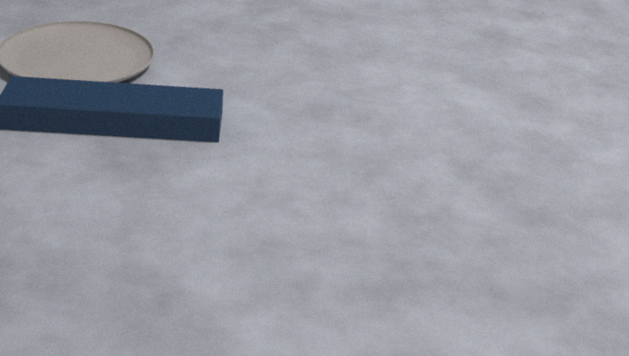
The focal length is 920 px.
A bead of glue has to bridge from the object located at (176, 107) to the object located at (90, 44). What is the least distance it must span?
0.017 m
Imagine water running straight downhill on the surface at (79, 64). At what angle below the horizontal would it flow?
0 degrees
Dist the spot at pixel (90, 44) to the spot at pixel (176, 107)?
0.205 m
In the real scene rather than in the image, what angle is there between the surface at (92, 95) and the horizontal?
0 degrees
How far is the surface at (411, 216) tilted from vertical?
90 degrees
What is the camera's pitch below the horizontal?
32 degrees
